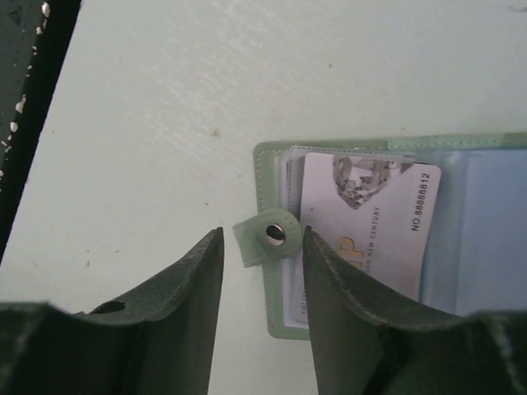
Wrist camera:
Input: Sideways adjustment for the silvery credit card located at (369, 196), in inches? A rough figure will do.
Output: right by 2
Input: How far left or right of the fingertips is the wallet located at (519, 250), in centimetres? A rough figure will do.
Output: right by 11
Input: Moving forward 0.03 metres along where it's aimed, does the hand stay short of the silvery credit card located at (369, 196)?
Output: No.
